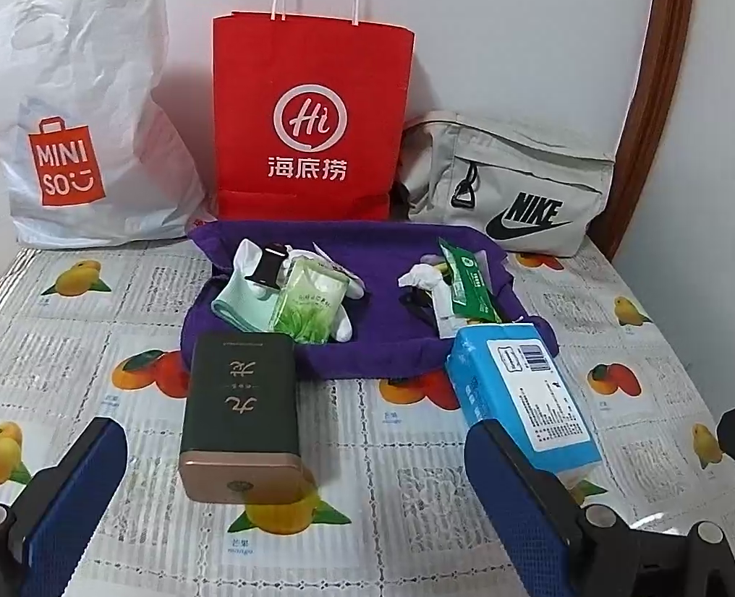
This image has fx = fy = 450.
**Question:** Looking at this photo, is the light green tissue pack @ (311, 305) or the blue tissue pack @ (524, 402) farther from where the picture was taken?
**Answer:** the light green tissue pack

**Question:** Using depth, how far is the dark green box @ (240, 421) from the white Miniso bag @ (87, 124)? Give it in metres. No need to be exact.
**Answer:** approximately 0.33 meters

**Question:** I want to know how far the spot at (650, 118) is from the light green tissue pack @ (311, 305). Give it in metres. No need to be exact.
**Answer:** approximately 0.73 meters

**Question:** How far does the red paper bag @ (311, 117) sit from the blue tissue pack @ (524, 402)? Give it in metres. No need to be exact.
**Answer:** approximately 0.38 meters

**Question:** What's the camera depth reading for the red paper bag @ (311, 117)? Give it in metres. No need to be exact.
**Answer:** approximately 0.49 meters

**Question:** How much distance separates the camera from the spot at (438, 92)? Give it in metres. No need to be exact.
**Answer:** approximately 0.62 meters

